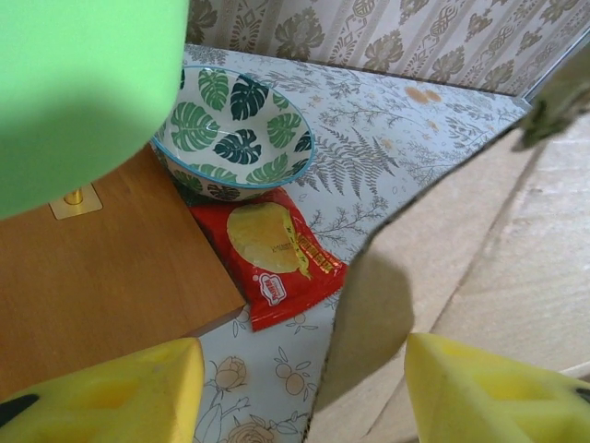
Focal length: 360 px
Compute the depth of the red snack packet @ (277, 254) in camera coordinates. In m, please. Roughly is fine.
0.24 m

How far laterally do the gripper fingers have to travel to be aligned with the leaf-patterned bowl @ (235, 129)? In m, please. Roughly is fine.
left: 0.06 m

Does the end effector need a leftward or rightward shift to align with the red snack packet @ (277, 254)?
left

Quick one: depth of the leaf-patterned bowl @ (235, 129)? In m, please. Roughly is fine.
0.30 m

